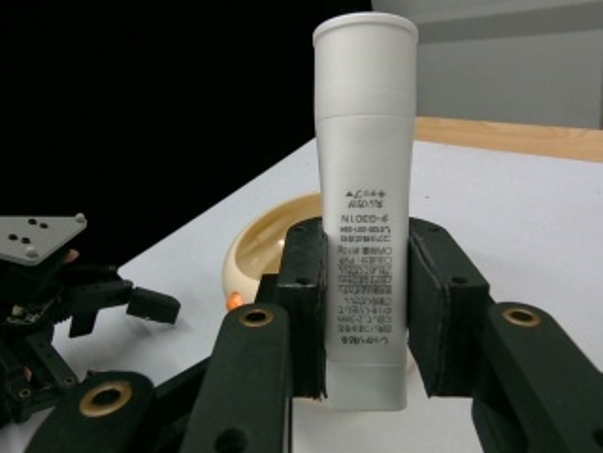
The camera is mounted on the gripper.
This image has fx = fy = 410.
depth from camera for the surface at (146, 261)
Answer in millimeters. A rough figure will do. About 472 millimetres.
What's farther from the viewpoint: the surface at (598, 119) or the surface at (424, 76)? The surface at (424, 76).
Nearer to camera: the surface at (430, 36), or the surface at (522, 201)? The surface at (522, 201).
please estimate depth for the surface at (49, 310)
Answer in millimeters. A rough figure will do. About 293 millimetres.
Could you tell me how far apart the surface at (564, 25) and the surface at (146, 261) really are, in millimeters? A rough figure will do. About 1328 millimetres.
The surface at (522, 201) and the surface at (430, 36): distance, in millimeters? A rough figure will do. About 1374 millimetres.
